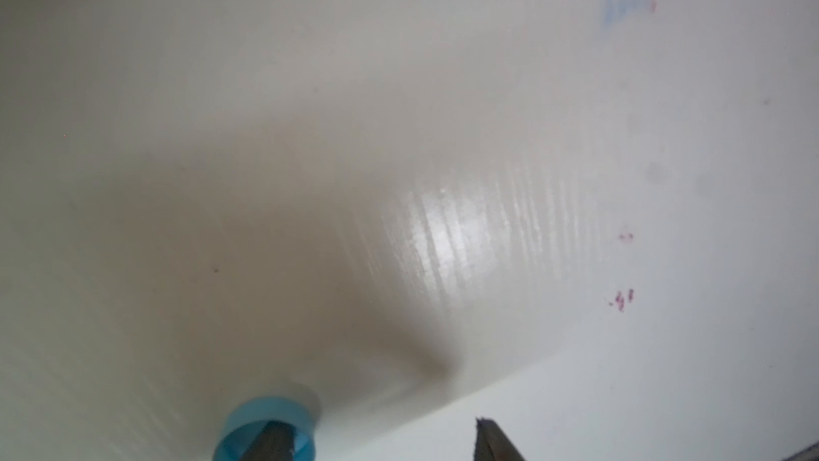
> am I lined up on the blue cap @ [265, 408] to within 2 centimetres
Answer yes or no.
No.
